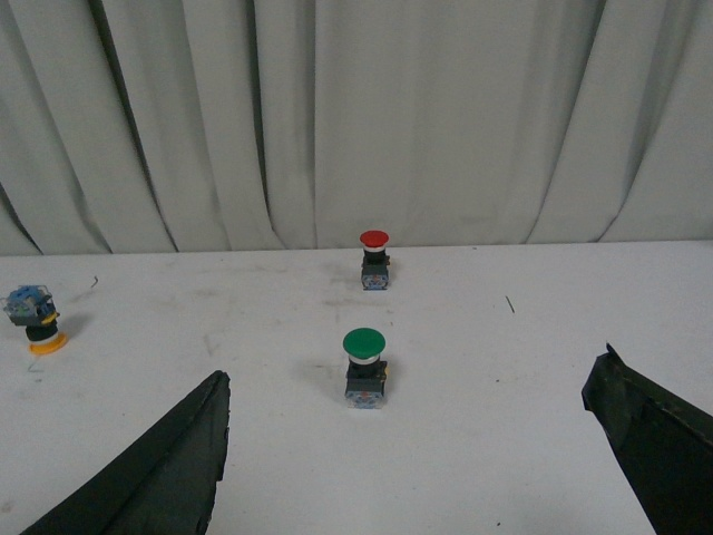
How far is the green button at (365, 363) in front of your fingers, counting only the gripper's forward direction? Measure in centimetres. Digits only.
22.1
